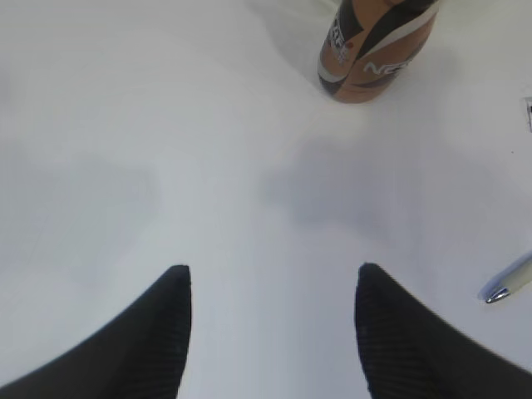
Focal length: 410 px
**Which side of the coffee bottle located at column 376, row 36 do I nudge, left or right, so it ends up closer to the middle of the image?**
right

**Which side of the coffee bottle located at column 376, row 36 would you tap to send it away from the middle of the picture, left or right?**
left

